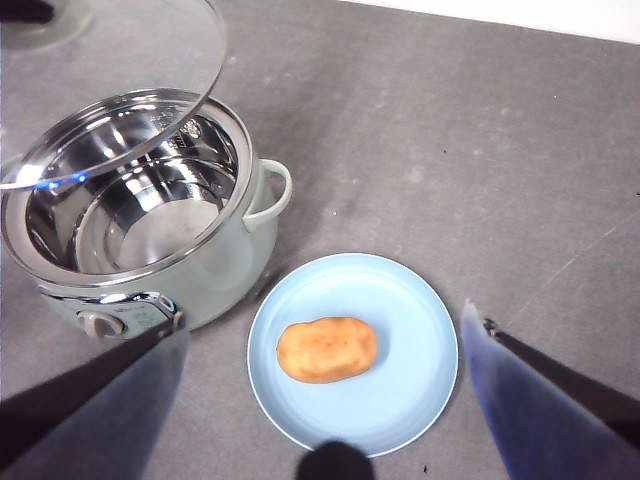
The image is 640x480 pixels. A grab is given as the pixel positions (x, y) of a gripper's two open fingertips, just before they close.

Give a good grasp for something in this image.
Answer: [[322, 314], [330, 397]]

